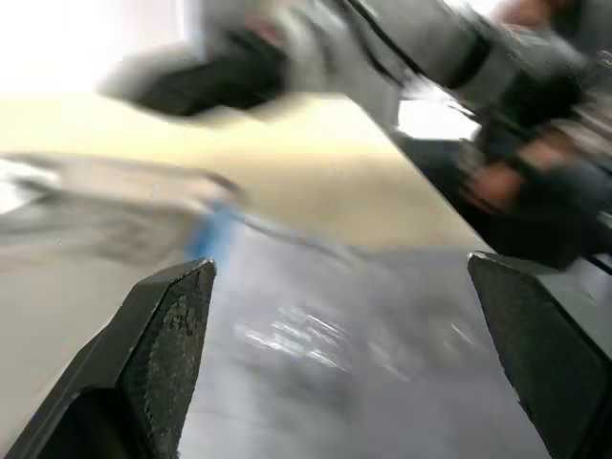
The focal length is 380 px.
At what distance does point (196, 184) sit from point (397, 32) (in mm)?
202

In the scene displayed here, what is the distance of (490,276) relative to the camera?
0.300 ft

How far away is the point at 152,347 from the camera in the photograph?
2.51 inches

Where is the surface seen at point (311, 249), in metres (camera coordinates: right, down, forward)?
(0.003, 0.015, 0.245)

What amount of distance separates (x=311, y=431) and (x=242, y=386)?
3.3 centimetres

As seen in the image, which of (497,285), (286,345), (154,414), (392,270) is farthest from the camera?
(392,270)

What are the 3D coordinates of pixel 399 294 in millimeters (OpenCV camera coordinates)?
(50, 37, 206)

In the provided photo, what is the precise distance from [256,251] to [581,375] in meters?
0.192

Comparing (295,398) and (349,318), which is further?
(349,318)

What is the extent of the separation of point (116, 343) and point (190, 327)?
0.069ft

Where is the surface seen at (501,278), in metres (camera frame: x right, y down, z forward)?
(0.044, 0.012, 0.086)

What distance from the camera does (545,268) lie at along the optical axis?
78mm

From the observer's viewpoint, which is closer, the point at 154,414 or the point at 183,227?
the point at 154,414

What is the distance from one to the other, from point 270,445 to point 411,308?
99mm

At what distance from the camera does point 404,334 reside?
18.0 centimetres

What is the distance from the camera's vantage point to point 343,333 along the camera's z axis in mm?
179

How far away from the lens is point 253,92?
0.221 m

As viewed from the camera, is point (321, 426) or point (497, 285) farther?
point (321, 426)

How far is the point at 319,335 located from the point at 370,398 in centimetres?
3.9

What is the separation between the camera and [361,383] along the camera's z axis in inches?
6.10

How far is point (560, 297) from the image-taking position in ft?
0.220

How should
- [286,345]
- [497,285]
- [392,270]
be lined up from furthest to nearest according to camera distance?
1. [392,270]
2. [286,345]
3. [497,285]

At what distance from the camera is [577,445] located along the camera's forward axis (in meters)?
0.062
